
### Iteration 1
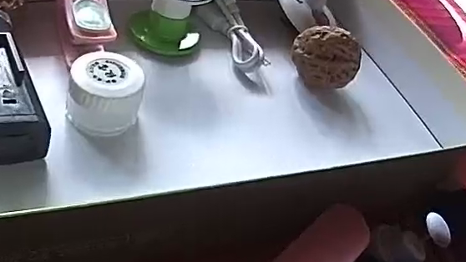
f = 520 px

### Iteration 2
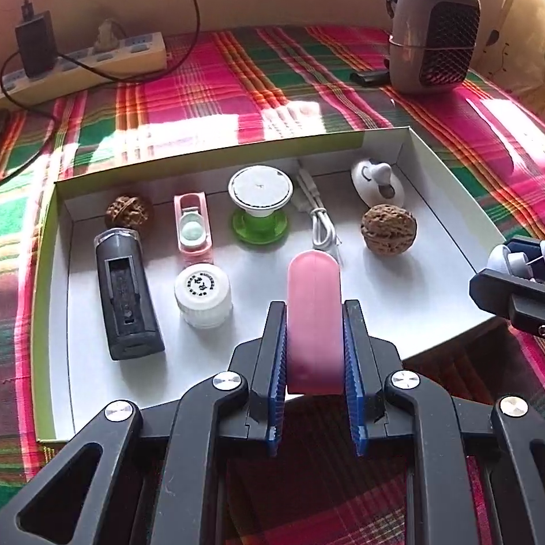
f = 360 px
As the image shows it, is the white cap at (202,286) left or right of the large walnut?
left

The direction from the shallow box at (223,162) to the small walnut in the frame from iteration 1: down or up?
up

